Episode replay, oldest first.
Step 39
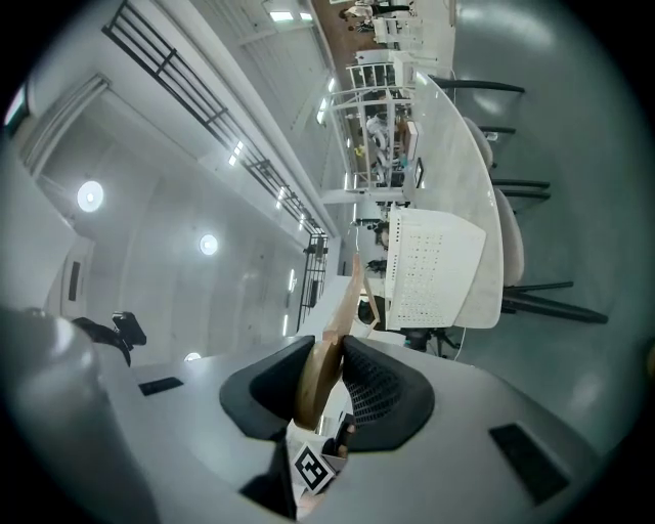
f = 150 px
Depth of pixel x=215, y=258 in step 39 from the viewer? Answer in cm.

approximately 458 cm

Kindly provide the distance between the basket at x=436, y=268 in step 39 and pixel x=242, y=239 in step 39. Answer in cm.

approximately 644 cm

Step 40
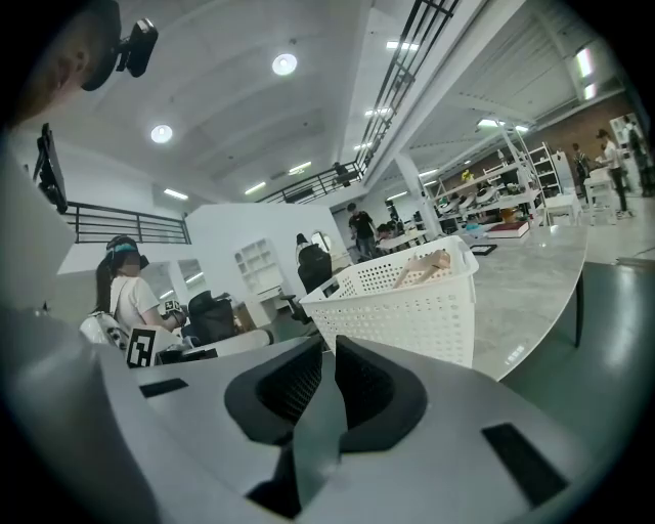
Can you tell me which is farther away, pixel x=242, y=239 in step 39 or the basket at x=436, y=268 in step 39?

pixel x=242, y=239 in step 39

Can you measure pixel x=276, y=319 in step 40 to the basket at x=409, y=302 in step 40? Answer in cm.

approximately 380 cm

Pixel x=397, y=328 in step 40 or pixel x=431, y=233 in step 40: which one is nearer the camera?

pixel x=397, y=328 in step 40

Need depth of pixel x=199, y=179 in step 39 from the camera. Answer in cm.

approximately 335 cm

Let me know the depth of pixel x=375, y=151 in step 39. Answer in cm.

approximately 258 cm

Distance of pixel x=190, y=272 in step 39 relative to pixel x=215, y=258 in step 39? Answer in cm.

approximately 97 cm

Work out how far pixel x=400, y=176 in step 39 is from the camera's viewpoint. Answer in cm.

approximately 358 cm

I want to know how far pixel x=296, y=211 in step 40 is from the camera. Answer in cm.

approximately 373 cm

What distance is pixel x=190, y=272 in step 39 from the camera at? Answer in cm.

approximately 378 cm

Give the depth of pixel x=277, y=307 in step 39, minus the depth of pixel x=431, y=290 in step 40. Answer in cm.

738 cm

